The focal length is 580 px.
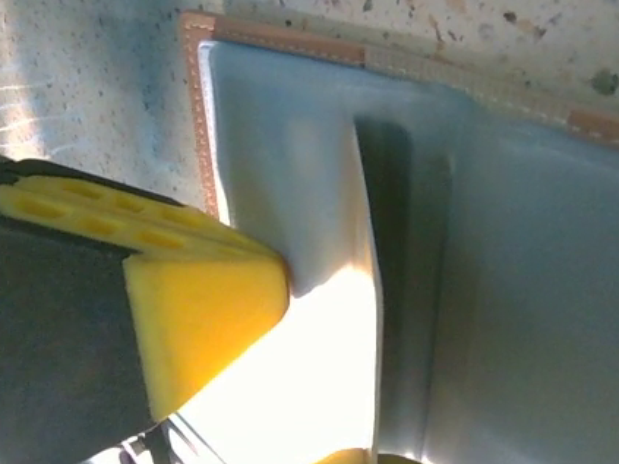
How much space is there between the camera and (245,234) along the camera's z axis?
0.152 m

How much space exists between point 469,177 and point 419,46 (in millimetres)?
25

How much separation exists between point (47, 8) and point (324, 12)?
0.162 metres

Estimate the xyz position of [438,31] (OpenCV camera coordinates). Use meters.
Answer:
(0.021, -0.032, 0.093)

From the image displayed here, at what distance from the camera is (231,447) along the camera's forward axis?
0.239 metres

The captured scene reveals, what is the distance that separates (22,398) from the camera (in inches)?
4.39

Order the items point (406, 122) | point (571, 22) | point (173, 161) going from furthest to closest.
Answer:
point (173, 161) > point (406, 122) > point (571, 22)

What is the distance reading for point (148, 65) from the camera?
0.593ft

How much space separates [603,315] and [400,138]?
4.4 centimetres

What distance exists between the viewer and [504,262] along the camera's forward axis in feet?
0.294

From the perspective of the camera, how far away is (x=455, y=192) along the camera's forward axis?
0.306ft

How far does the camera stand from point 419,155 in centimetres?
9.7

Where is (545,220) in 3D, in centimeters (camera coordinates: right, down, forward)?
(3.5, -0.2, 8.1)

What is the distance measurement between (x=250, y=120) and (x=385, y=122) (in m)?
0.043

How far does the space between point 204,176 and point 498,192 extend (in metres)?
0.097

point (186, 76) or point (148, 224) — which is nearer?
point (148, 224)

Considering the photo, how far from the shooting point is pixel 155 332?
0.365 feet

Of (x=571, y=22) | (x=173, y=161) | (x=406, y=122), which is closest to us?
(x=571, y=22)

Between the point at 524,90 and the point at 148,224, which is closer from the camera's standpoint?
the point at 524,90

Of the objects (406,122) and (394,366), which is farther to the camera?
(394,366)

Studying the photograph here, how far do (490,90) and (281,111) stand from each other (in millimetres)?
50

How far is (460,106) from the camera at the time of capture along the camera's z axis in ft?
0.293

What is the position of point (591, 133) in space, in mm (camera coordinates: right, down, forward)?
(38, -13, 75)
